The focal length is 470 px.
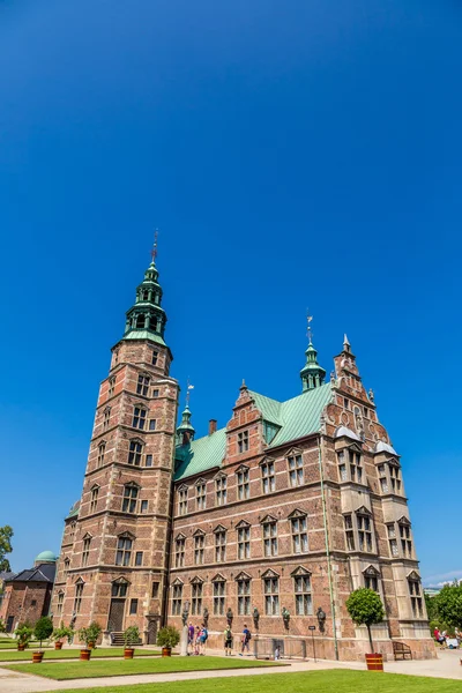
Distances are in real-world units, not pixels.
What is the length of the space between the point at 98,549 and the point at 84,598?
403 centimetres

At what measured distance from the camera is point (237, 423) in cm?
4022

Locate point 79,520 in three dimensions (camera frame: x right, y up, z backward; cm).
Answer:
(-1490, -1705, -4616)

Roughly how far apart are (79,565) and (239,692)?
112ft

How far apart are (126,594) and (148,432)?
14.3 meters

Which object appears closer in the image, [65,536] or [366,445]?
[366,445]

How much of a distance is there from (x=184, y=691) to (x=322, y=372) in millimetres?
52968

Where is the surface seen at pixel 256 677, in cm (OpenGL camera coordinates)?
(97, -1232, -1752)

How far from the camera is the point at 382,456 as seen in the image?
35.4m

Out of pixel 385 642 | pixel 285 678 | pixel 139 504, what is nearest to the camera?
pixel 285 678

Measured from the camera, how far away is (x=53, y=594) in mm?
55031

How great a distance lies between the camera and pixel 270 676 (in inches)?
706

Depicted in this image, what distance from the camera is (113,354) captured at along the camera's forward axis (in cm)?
5238

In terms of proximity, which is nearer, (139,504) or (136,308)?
(139,504)

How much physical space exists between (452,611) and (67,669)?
19.5m

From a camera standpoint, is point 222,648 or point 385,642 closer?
point 385,642

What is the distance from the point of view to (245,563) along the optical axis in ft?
114

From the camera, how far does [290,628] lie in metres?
29.6

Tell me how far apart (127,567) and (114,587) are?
71.1 inches

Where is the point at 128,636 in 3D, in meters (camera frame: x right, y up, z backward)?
(-6.64, -18.87, -30.56)

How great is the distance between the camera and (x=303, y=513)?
103 ft

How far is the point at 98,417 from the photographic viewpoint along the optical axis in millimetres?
50219

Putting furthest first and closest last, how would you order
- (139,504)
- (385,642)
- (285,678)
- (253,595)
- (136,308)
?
(136,308)
(139,504)
(253,595)
(385,642)
(285,678)
